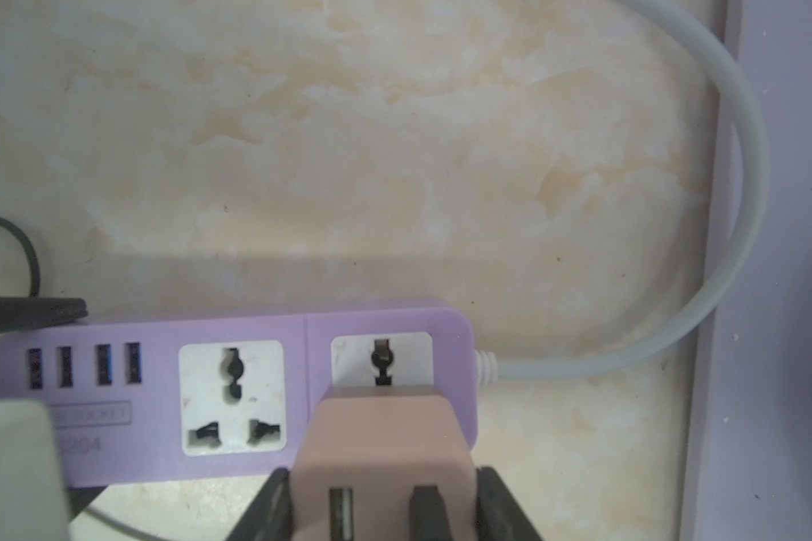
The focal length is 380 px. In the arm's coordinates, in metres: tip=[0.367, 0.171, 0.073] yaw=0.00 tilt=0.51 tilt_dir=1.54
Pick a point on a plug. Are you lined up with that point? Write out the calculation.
Plug: pixel (380, 441)
Where the gripper would land: (385, 461)
Gap right in the image ≈ -0.001 m
Gap up in the image ≈ 0.009 m
Image right, in the arm's axes = (cos(yaw), sin(yaw)) = (cos(0.00), sin(0.00)) = (1.000, 0.000)
Image up, in the arm's axes = (-sin(yaw), cos(yaw)) = (0.000, 1.000)
Move = gap right × image right + gap up × image up = -0.001 × (1.000, 0.000) + 0.009 × (0.000, 1.000) = (-0.001, 0.009) m
New position = tip + move = (0.367, 0.171) + (-0.001, 0.009) = (0.366, 0.180) m
Length of the move = √((-0.001)² + 0.009²) = 0.009 m
Lined up (within 0.02 m)? 0.009 < 0.02, so yes
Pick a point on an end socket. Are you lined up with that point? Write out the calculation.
End socket: pixel (381, 358)
Where the gripper would land: (385, 461)
Gap right in the image ≈ 0.000 m
Gap up in the image ≈ 0.017 m
Image right, in the arm's axes = (cos(yaw), sin(yaw)) = (cos(0.00), sin(0.00)) = (1.000, 0.000)
Image up, in the arm's axes = (-sin(yaw), cos(yaw)) = (0.000, 1.000)
Move = gap right × image right + gap up × image up = 0.000 × (1.000, 0.000) + 0.017 × (0.000, 1.000) = (0.000, 0.017) m
New position = tip + move = (0.367, 0.171) + (0.000, 0.017) = (0.367, 0.188) m
Length of the move = √(0.000² + 0.017²) = 0.017 m
Lined up (within 0.02 m)? 0.017 < 0.02, so yes
